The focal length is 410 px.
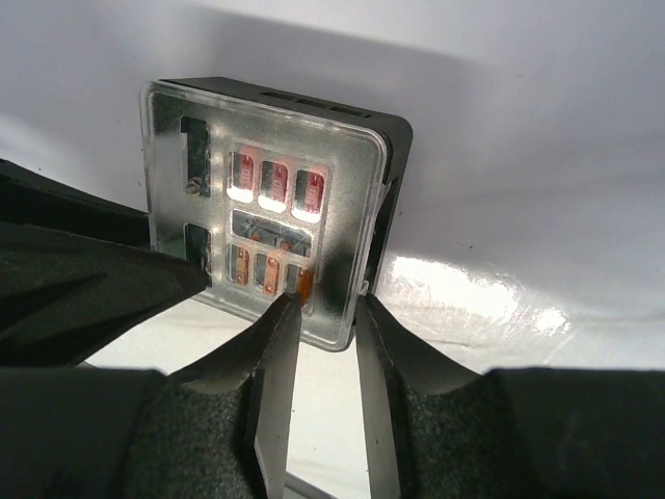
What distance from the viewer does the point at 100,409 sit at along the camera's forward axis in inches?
1.24

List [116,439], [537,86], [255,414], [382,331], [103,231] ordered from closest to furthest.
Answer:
1. [116,439]
2. [255,414]
3. [382,331]
4. [537,86]
5. [103,231]

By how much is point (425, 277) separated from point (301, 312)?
53 millimetres

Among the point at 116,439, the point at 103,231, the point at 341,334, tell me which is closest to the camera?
the point at 116,439

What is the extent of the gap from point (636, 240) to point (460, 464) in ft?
0.42

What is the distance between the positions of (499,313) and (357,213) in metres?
0.08

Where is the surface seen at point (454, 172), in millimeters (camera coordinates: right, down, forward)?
(43, -29, 147)

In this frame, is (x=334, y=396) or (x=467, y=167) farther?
(x=334, y=396)

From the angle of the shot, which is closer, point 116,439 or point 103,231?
point 116,439

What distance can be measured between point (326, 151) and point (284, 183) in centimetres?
1.9

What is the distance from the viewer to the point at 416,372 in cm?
7.6

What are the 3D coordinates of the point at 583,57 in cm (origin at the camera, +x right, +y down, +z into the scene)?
(7.4, -5.8, 12.0)

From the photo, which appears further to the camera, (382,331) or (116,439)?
(382,331)

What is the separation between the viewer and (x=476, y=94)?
134 millimetres

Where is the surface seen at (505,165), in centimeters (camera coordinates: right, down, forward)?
(5.9, -3.0, 14.0)

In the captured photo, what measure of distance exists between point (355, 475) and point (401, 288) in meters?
0.13

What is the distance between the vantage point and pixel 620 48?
116 millimetres

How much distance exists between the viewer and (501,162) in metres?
0.14

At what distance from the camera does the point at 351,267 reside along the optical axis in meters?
0.14

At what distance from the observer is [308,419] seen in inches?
9.06

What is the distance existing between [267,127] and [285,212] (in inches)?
1.10

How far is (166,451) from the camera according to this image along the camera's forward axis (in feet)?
0.12

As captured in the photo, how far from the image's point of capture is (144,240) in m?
0.18
